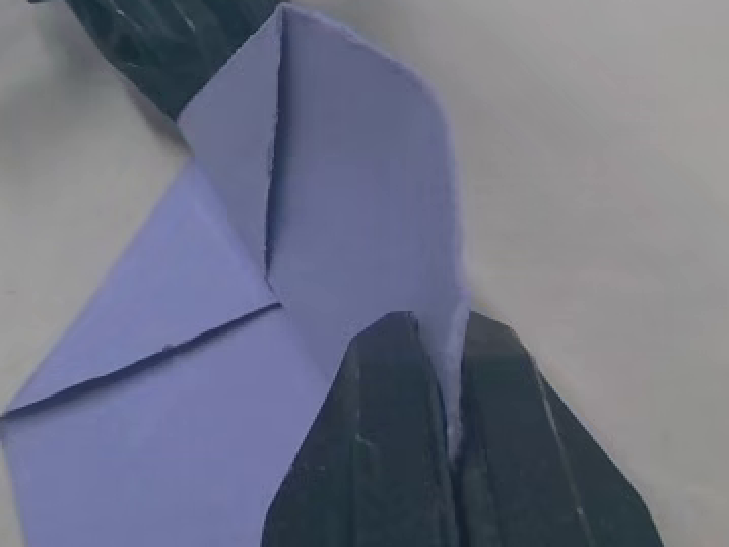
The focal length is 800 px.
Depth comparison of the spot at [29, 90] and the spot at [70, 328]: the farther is the spot at [29, 90].
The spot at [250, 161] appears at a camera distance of 5.8 in.
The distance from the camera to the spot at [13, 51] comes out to 8.6 in.
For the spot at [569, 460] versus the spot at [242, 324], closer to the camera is the spot at [569, 460].
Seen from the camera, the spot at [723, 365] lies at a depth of 5.5 in.
